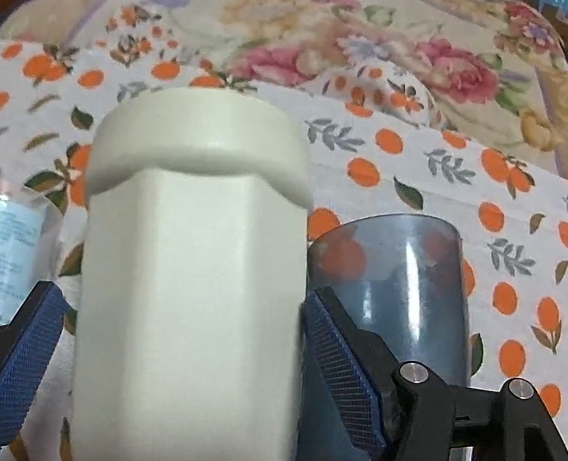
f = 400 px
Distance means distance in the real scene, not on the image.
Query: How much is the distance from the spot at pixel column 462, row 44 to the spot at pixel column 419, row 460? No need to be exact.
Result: About 0.97 meters apart.
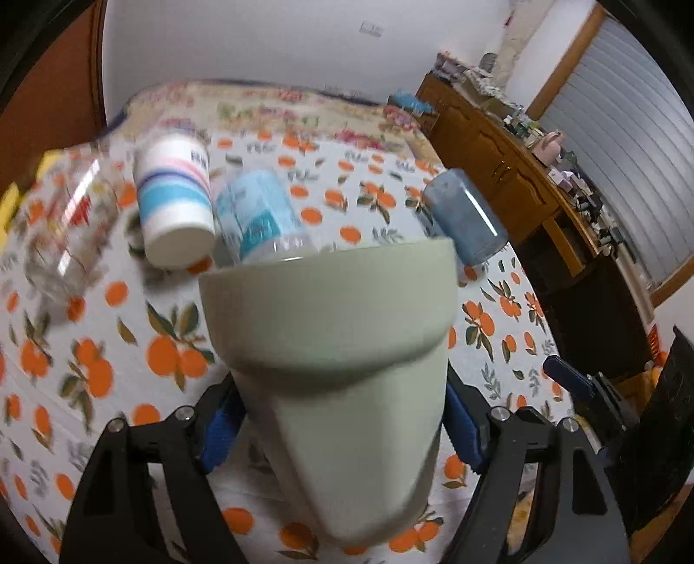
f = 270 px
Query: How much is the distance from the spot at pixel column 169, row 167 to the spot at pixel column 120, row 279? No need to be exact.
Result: About 0.09 meters apart.
